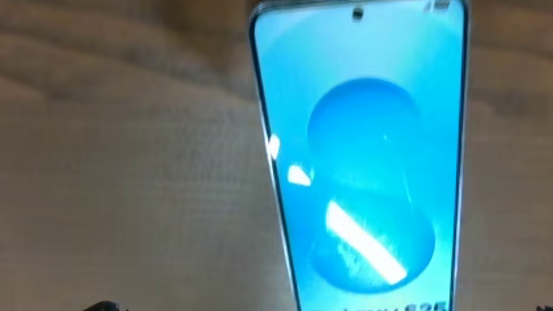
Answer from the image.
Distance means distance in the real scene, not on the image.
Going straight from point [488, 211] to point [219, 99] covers 115 millimeters.
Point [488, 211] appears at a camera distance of 167 millimeters.
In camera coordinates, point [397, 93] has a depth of 142 millimeters.
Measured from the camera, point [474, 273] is 181 millimeters away.
